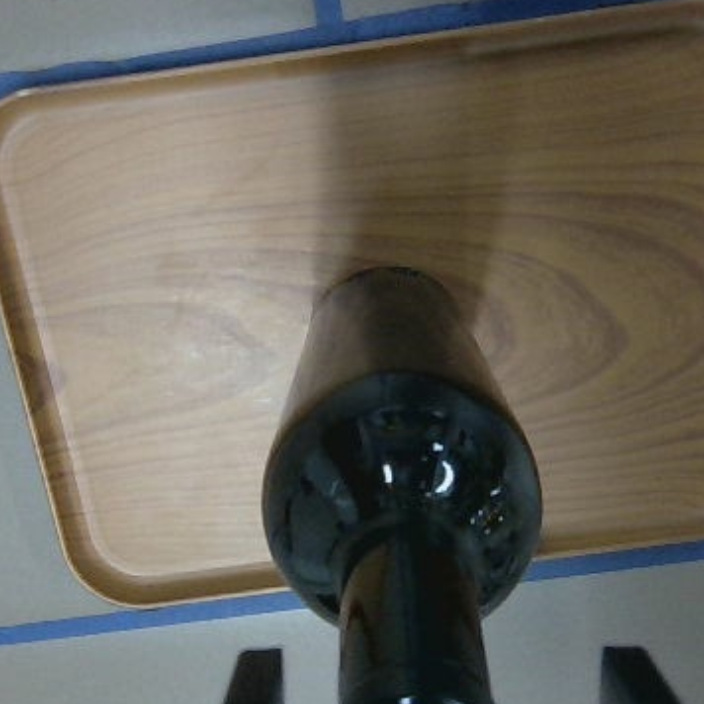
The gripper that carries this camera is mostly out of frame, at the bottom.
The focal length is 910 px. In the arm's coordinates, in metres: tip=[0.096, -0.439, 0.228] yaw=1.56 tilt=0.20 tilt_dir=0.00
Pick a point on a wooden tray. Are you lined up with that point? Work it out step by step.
Wooden tray: at (568, 167)
Where the gripper would land: (440, 697)
Offset right in the image ≈ 0.067 m
Offset up in the image ≈ 0.070 m
Image right, in the arm's axes = (cos(yaw), sin(yaw)) = (cos(1.56), sin(1.56)) = (0.011, 1.000)
Image up, in the arm's axes = (-sin(yaw), cos(yaw)) = (-1.000, 0.011)
Move = offset right · image right + offset up · image up = 0.067 · (0.011, 1.000) + 0.070 · (-1.000, 0.011) = (-0.069, 0.068) m
New position = tip + move = (0.096, -0.439) + (-0.069, 0.068) = (0.027, -0.371) m
Distance to move = √((-0.069)² + 0.068²) = 0.097 m
Lined up (within 0.02 m)? 0.097 ≥ 0.02, so no
